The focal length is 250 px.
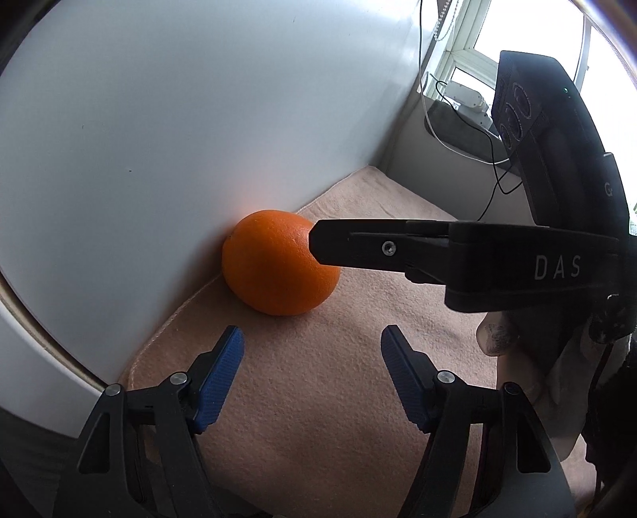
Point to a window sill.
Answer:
[458, 124]

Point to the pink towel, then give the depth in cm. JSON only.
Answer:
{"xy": [319, 399], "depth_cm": 12.4}

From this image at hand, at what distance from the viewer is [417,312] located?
196 millimetres

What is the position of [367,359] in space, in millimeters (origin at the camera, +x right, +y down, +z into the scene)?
(35, 62, 151)

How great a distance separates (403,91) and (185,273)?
469 millimetres

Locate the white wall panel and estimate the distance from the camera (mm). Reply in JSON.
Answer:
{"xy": [159, 140], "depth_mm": 67}

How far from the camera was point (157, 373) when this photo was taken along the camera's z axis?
10.5cm

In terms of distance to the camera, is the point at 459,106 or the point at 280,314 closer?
the point at 280,314

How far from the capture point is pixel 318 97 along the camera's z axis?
14.4 cm

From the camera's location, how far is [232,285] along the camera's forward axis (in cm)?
13.6

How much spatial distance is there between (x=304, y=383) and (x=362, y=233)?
90 millimetres

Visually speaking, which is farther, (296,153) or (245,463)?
(296,153)

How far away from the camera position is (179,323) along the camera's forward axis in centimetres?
12.7

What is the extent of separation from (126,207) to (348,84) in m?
0.195

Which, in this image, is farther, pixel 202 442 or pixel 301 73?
pixel 301 73

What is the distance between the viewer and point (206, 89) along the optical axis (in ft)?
0.229

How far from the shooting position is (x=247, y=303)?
5.65 inches

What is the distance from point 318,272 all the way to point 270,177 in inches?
2.94

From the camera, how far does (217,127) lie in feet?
0.294

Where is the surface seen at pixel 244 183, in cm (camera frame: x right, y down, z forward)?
(-4.1, -4.8, 13.6)
